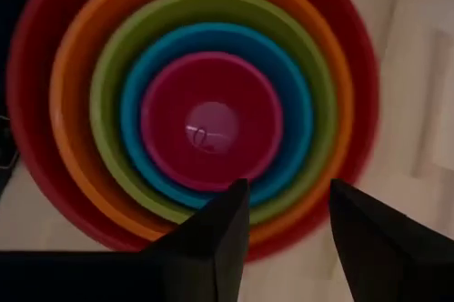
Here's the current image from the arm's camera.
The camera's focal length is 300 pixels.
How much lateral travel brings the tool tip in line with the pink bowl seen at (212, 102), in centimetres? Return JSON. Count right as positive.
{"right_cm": -5.4}
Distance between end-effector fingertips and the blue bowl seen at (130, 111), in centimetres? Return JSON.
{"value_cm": 16.3}
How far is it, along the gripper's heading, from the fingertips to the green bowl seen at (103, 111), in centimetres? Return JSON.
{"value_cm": 10.9}
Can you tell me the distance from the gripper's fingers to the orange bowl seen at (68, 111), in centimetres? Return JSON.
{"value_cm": 17.0}
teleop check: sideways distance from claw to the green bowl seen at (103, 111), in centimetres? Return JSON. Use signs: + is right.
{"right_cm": -12.3}
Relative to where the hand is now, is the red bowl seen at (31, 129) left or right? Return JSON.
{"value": "left"}
